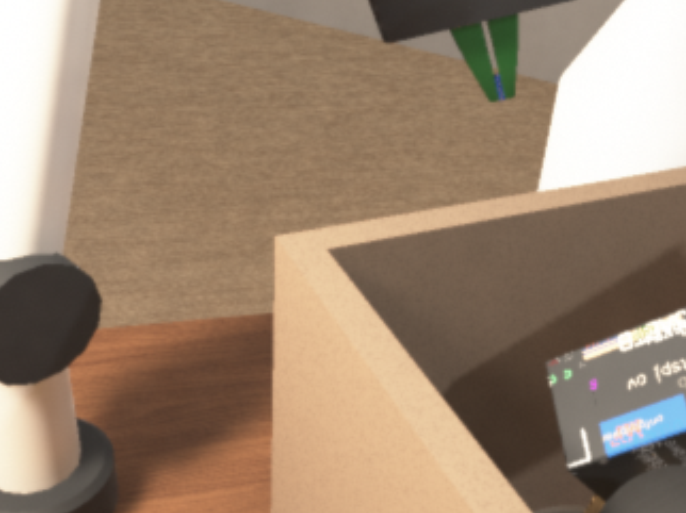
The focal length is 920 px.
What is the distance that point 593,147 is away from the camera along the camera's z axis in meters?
0.423

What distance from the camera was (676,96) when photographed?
0.403 metres

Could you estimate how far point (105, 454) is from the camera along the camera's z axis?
1.622ft

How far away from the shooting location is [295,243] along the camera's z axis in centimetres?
33.1

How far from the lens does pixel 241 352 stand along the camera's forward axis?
62.8 centimetres

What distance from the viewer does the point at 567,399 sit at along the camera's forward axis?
33.9 centimetres

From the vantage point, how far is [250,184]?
265.2 centimetres

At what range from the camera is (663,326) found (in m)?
0.331
